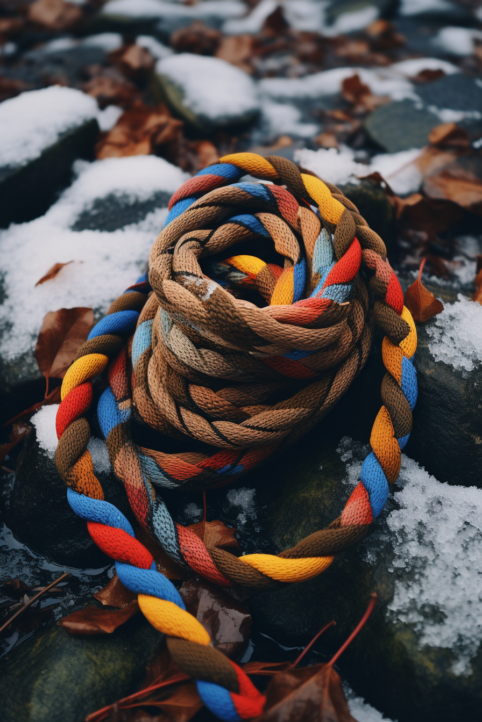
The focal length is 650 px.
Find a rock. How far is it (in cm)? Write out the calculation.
Position in the image: (207, 92)
Edges: (156, 69), (256, 113)
Span in the image = √((256 - 156)² + (113 - 69)²) = 109 px
True span ≈ 13.9 cm
Depth = focal length · true span / span in the image = 650 · 13.9 / 109 = 82.9 cm
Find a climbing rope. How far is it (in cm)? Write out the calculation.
Position in the image: (238, 382)
Edges: (172, 656), (294, 166)
Span in the image = √((294 - 172)² + (656 - 166)²) = 505 px
True span ≈ 37.2 cm
Depth = focal length · true span / span in the image = 650 · 37.2 / 505 = 47.9 cm
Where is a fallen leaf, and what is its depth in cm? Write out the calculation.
Position in the image: (218, 616)
Edges: (189, 580), (246, 648)
Span in the image = √((246 - 189)² + (648 - 580)²) = 89 px
True span ≈ 6.2 cm
Depth = focal length · true span / span in the image = 650 · 6.2 / 89 = 45.3 cm
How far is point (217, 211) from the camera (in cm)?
50.9
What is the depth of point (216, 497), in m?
0.523
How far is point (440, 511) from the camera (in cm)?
47.3
